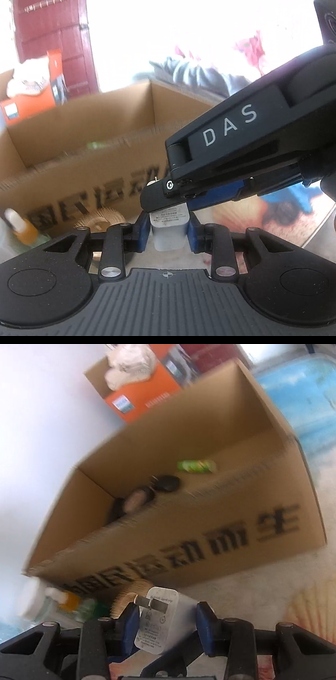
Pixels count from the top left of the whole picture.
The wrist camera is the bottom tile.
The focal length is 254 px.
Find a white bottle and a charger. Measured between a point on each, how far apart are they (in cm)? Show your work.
White bottle: at (33, 602), depth: about 22.9 cm
Charger: at (161, 622), depth: about 12.8 cm
Difference across the image: about 13.6 cm
Depth difference = 22.9 - 12.8 = 10.1 cm
Distance = sqrt(difference across the image^2 + depth difference^2) = sqrt(13.6^2 + 10.1^2) = 16.9 cm
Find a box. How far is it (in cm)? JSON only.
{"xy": [204, 534], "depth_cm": 17.8}
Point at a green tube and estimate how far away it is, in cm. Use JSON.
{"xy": [197, 465], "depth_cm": 33.5}
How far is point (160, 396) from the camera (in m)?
1.126
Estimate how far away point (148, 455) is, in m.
0.363
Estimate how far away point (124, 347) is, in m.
1.085
